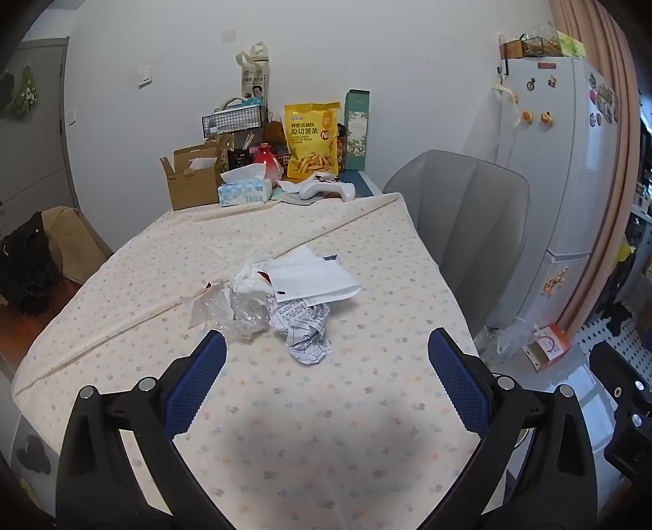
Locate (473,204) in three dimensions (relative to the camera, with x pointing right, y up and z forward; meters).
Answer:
(0.405, 0.154, 0.592)

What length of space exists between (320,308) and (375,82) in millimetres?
1040

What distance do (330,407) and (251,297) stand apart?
0.139 meters

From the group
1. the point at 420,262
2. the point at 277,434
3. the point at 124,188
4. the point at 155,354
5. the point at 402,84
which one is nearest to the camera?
the point at 277,434

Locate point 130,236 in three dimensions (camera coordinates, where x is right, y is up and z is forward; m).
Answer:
(-1.210, 0.154, 1.199)

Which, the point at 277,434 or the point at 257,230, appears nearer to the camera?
the point at 277,434

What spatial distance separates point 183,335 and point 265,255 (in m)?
0.191

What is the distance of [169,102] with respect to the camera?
83.6 centimetres

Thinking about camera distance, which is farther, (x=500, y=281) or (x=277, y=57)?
(x=277, y=57)

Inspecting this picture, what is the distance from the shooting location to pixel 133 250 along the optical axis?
1.464ft

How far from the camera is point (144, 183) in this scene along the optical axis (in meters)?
1.038

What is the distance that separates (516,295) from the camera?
36.80 inches

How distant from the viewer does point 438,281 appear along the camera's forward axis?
36.1 centimetres

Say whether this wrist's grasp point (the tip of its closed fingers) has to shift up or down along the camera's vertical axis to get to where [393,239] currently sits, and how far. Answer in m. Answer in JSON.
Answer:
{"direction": "up", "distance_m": 0.078}

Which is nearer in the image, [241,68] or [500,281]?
[500,281]

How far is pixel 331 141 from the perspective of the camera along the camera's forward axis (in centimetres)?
82.0

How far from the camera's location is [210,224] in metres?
0.539

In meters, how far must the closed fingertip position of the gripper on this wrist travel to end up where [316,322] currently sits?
0.094

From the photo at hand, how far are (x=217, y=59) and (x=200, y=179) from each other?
2.218 feet

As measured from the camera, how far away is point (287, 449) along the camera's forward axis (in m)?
0.165

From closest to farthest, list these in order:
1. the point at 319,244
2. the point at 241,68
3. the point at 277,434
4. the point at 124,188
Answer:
the point at 277,434 < the point at 319,244 < the point at 241,68 < the point at 124,188

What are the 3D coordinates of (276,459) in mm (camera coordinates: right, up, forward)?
(-41, -164, 157)

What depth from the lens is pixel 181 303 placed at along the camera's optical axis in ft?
1.038

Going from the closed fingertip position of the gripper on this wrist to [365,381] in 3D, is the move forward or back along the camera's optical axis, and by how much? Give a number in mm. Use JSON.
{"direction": "forward", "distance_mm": 95}

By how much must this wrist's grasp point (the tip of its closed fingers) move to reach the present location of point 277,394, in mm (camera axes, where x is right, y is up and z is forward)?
(-46, -93, 82)

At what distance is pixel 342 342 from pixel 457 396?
0.200 m

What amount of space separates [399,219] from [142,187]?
1.299m
